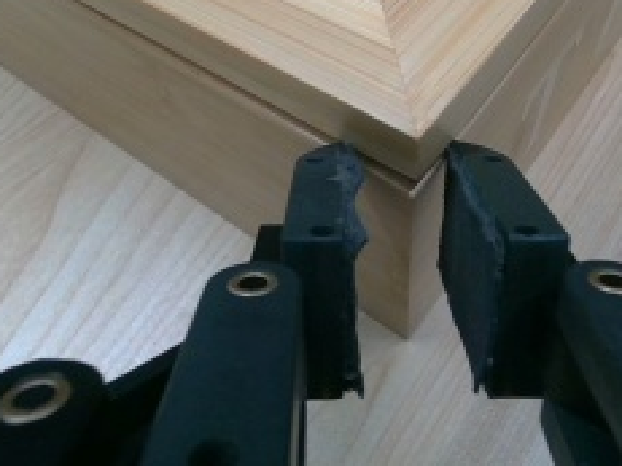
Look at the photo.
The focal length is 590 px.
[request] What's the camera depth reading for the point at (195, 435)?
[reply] 5.3 cm.
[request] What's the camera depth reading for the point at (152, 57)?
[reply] 12.0 cm.
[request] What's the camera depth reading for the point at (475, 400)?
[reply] 15.2 cm.
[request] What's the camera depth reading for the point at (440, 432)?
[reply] 14.9 cm.
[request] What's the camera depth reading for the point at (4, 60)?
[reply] 22.7 cm.
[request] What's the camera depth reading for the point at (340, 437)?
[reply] 15.2 cm.
